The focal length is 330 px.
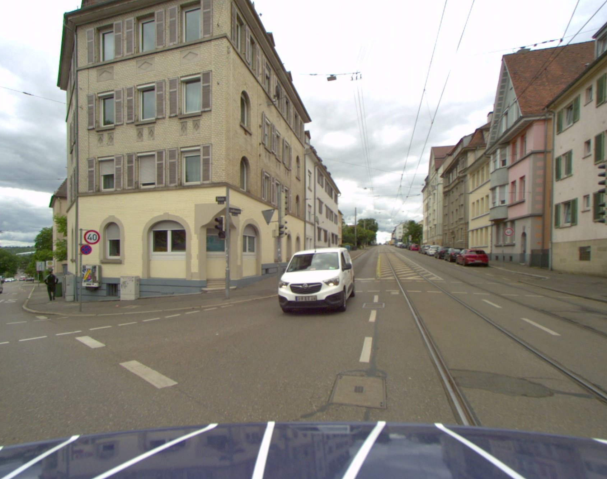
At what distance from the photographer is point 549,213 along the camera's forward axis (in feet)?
83.8

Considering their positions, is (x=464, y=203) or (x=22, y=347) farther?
(x=464, y=203)

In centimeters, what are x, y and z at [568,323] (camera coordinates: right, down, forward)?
(626, 204, 841)

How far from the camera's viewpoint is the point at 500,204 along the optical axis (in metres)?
31.1

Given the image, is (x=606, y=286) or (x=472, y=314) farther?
(x=606, y=286)

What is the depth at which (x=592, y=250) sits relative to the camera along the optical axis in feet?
61.0

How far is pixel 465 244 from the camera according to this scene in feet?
152

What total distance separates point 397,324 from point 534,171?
2390 centimetres

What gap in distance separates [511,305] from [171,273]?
12876mm

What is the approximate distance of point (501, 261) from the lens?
104ft

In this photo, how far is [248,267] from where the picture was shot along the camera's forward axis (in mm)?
16149

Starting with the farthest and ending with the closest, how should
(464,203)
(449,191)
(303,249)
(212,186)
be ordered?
1. (449,191)
2. (464,203)
3. (303,249)
4. (212,186)

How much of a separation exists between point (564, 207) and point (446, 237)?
37.4 metres

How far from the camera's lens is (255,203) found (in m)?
16.6

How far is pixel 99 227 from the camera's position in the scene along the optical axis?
14.7m

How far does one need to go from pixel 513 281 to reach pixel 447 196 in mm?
42111

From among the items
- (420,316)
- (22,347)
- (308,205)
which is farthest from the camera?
(308,205)

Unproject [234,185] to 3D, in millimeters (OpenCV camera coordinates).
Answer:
(-3098, -2320, 14106)

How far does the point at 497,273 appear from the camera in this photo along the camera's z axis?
2409 cm

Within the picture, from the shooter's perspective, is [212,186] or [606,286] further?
[606,286]

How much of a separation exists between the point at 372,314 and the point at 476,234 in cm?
3521

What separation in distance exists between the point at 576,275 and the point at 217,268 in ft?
65.4

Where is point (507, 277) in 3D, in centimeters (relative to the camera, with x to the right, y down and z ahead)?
(1242, 241, 2156)
